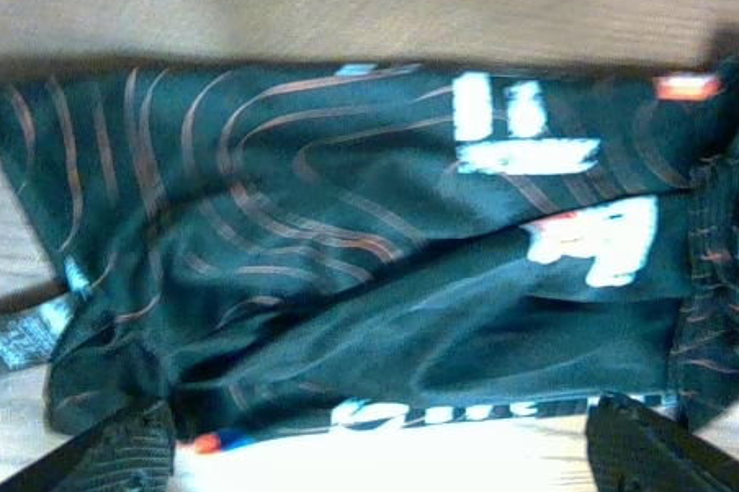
### Give a pixel on a small label, and its distance along the optical axis in metres. (Use "not visible" if it's out of view.)
column 10, row 330, 0.208 m

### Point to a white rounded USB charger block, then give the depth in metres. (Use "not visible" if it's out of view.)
not visible

